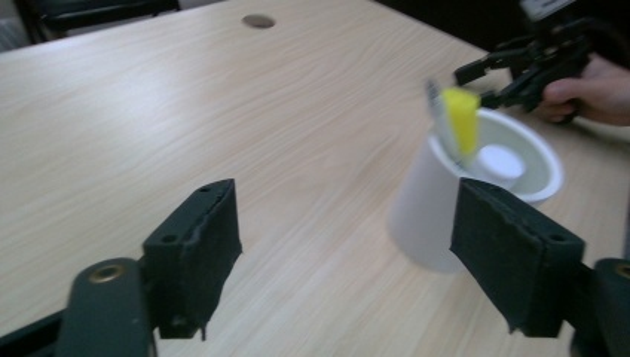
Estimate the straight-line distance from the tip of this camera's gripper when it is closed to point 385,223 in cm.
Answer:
17.3

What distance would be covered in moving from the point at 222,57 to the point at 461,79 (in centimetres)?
32.2

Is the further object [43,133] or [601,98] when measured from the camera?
[601,98]

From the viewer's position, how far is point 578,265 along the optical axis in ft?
0.210

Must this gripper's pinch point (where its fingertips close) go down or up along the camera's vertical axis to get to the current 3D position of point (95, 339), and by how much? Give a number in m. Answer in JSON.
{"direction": "down", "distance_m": 0.018}

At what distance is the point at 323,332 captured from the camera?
0.212m

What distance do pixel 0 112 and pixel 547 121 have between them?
61.0 cm

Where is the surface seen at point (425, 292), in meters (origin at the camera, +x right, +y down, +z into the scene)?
(0.082, 0.085, 0.240)

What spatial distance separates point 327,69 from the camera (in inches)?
16.85

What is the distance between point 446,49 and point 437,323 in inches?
17.71

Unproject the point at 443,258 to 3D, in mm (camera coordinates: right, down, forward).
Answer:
(95, 59, 239)

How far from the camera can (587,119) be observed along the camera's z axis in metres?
0.401

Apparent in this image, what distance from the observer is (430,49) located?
0.515m

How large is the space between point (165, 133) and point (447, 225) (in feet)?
0.860

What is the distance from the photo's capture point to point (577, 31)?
0.334 metres

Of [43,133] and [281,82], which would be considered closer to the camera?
[43,133]

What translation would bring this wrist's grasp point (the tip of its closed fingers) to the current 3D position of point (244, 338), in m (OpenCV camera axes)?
(-0.054, 0.093, 0.089)

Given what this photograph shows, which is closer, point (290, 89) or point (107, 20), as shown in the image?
point (290, 89)

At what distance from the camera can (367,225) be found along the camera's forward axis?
272 mm

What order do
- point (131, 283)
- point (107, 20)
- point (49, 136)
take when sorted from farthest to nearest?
point (107, 20) > point (49, 136) > point (131, 283)

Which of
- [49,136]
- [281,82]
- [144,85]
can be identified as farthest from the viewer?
[281,82]

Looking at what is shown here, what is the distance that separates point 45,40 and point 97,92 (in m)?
0.927

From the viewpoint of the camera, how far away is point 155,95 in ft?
1.125

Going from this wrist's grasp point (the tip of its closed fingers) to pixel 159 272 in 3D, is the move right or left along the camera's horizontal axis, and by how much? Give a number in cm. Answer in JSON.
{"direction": "left", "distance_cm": 4.2}

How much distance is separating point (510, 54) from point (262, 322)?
0.423 m

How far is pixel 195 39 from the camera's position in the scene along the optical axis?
16.99 inches

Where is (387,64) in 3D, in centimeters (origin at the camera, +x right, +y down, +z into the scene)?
(10.3, -16.4, 46.2)
